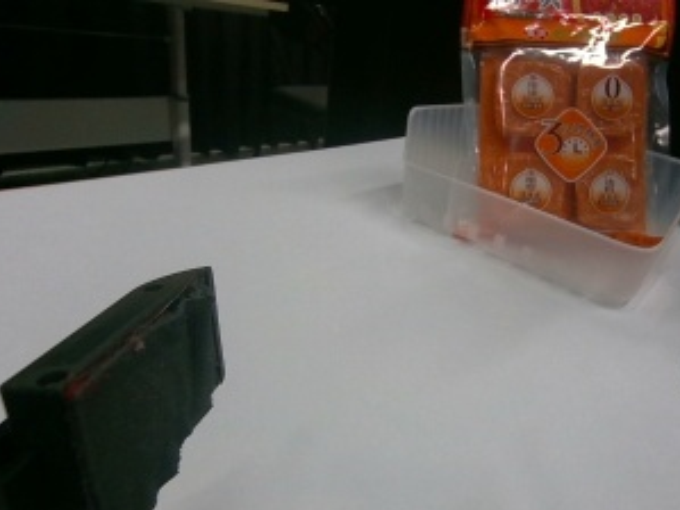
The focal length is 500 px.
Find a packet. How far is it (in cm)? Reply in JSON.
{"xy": [565, 67], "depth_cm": 38.5}
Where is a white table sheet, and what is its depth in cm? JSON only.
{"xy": [453, 408], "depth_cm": 24.5}
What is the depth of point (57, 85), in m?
1.653
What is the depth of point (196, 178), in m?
0.455
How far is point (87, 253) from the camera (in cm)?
31.2
